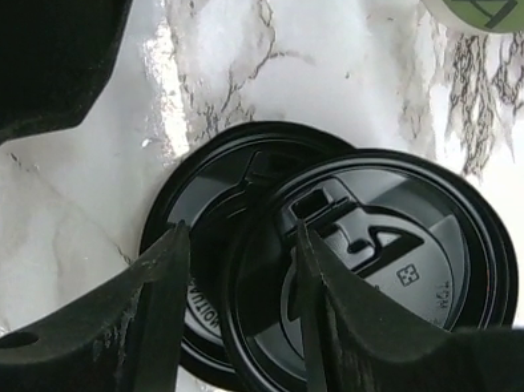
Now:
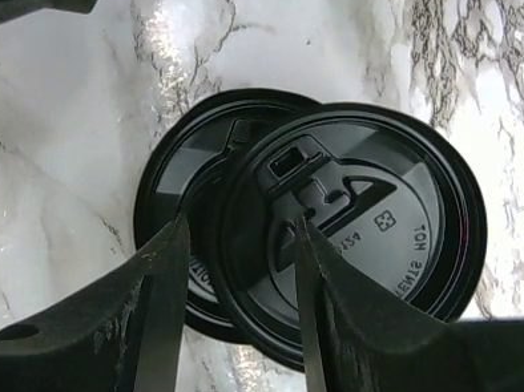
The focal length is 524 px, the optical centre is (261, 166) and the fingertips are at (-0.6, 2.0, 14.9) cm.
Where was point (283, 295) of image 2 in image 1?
[293, 345]
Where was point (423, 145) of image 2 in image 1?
[454, 197]
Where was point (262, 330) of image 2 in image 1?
[267, 381]
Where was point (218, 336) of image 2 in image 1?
[220, 384]
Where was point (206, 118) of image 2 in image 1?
[231, 148]
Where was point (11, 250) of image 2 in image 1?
[17, 274]
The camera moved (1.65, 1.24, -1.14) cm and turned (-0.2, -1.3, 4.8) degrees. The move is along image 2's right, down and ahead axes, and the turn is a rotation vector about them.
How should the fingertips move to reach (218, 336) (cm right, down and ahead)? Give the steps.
In image 1: (220, 384)
Lens distortion: small
Without the rotation = (220, 384) rotated by (0.2, 1.3, -4.8) degrees = (250, 384)
Parallax in y = 384 - 336 = 48 px
Pixels from centre = 384 - 166 = 218 px
Depth = (focal length · move down - pixels from centre · move ahead) / parallax = (524 · 1.24 - 218 · (-1.14)) / 48 = (649.76 - (-248.52)) / 48 = 898.28 / 48 = 18.7 cm
Right of the camera = (x - centre x) · depth / focal length = (218 - 261) · 18.7 / 524 = -1.5 cm
Down from the camera = (y - centre y) · depth / focal length = (336 - 166) · 18.7 / 524 = 6.1 cm
Offset = (right, down, depth) - fingertips = (-1.5, 6.1, 18.7) - (-0.6, 2.0, 14.9) = (-0.9, 4.1, 3.8) cm
If I closed now, would that point be between the fingertips? no
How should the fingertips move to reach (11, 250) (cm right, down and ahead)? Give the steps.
In image 1: (17, 274)
Lens distortion: small
Without the rotation = (17, 274) rotated by (0.2, 1.3, -4.8) degrees = (41, 290)
Parallax in y = 290 - 250 = 40 px
Pixels from centre = 290 - 166 = 124 px
Depth = (focal length · move down - pixels from centre · move ahead) / parallax = (524 · 1.24 - 124 · (-1.14)) / 40 = (649.76 - (-141.36)) / 40 = 791.12 / 40 = 19.8 cm
Right of the camera = (x - centre x) · depth / focal length = (11 - 261) · 19.8 / 524 = -9.4 cm
Down from the camera = (y - centre y) · depth / focal length = (250 - 166) · 19.8 / 524 = 3.2 cm
Offset = (right, down, depth) - fingertips = (-9.4, 3.2, 19.8) - (-0.6, 2.0, 14.9) = (-8.8, 1.2, 4.9) cm
If I closed now, would that point be between the fingertips? no
